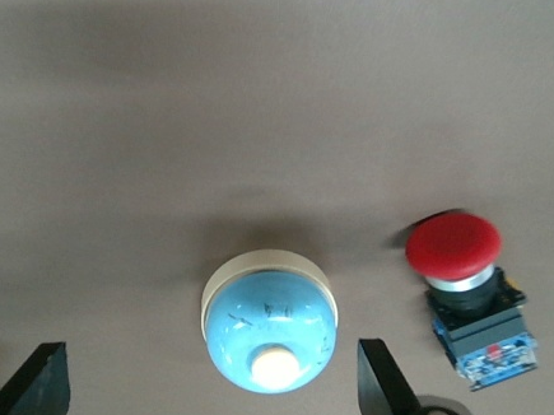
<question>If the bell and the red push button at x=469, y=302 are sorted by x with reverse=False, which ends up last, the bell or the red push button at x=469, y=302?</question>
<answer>the red push button</answer>
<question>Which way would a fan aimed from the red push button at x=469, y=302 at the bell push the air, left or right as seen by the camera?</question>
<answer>left</answer>
